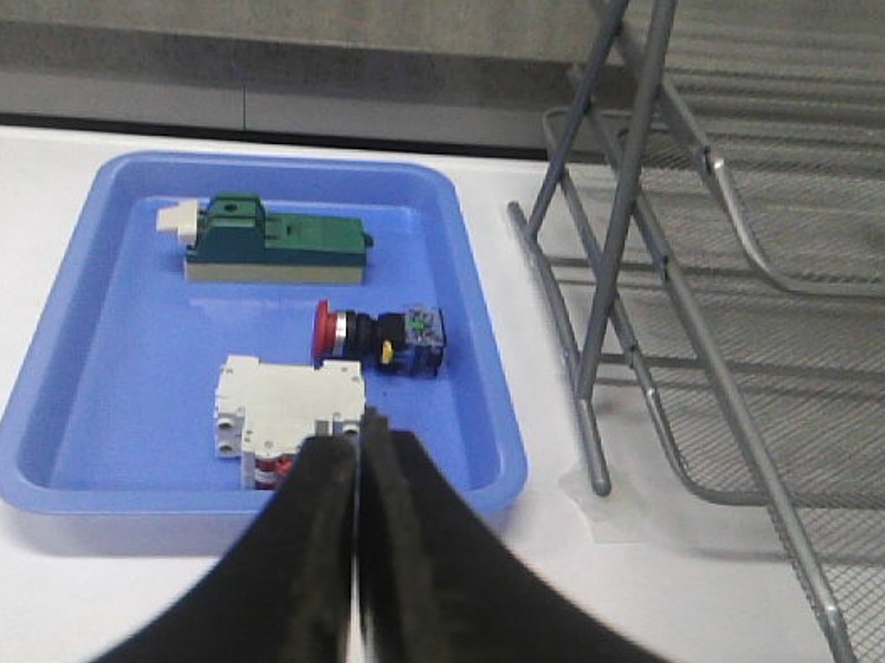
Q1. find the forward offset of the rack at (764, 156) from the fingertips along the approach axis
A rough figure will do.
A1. That'd be 36 cm.

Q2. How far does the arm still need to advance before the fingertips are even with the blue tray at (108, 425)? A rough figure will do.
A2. That'd be 30 cm.

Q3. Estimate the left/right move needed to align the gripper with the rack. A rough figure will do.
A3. About 23 cm right.

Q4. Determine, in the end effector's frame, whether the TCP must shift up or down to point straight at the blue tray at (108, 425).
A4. Move the gripper down.

